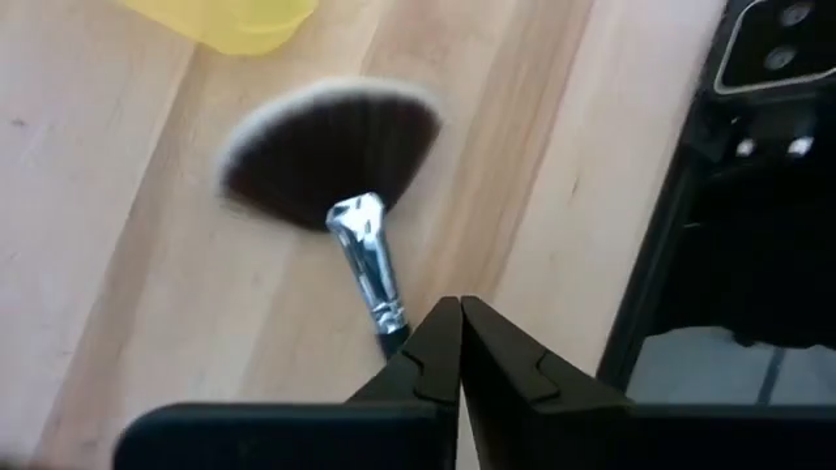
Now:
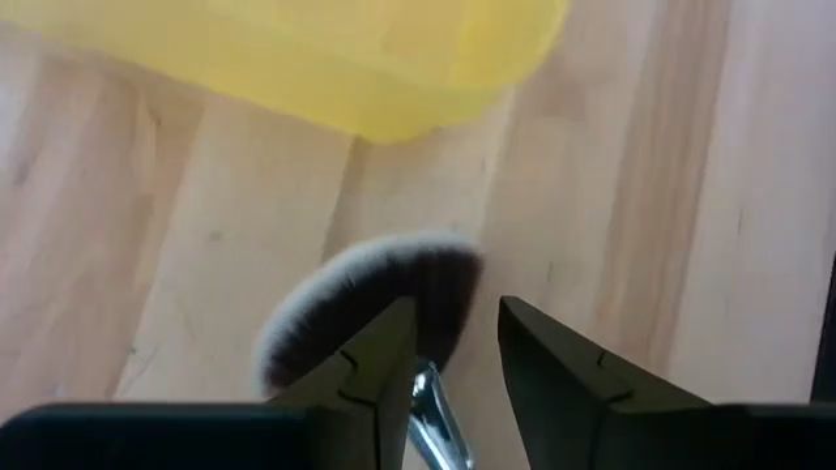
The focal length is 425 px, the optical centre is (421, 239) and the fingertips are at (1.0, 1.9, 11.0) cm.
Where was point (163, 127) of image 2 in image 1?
out of view
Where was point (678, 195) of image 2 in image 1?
[524, 152]
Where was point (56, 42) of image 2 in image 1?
out of view
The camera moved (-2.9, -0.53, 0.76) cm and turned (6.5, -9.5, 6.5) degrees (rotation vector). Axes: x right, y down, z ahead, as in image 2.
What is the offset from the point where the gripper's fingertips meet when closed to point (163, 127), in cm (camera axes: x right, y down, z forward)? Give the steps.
In image 1: out of view, so can't triangulate
Estimated depth ~ 12.2 cm
Right of the camera = (x - centre x) * depth / focal length = (163 - 421) * 12.2 / 425 = -7.4 cm
Down from the camera = (y - centre y) * depth / focal length = (127 - 239) * 12.2 / 425 = -3.2 cm
Offset = (right, down, depth) - fingertips = (-7.4, -3.2, 12.2) - (1.0, 1.9, 11.0) = (-8.4, -5.1, 1.2) cm
Between the fingers? no
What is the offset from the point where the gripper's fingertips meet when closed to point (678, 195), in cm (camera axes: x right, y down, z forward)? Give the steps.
In image 1: (524, 152)
Lens distortion: small
Without the rotation = (524, 152) rotated by (-6.5, 9.5, -6.5) degrees = (591, 182)
Parallax in x = 591 - 678 = -87 px
Pixels from centre = 591 - 421 = 170 px
Depth = (focal length * move right - pixels from centre * move ahead) / parallax = (425 * (-2.9) - 170 * 0.76) / (-87) = (-1232.5 - 129.2) / (-87) = -1361.7 / (-87) = 15.7 cm
Right of the camera = (x - centre x) * depth / focal length = (678 - 421) * 15.7 / 425 = 9.5 cm
Down from the camera = (y - centre y) * depth / focal length = (195 - 239) * 15.7 / 425 = -1.6 cm
Offset = (right, down, depth) - fingertips = (9.5, -1.6, 15.7) - (1.0, 1.9, 11.0) = (8.5, -3.5, 4.7) cm
Between the fingers? no
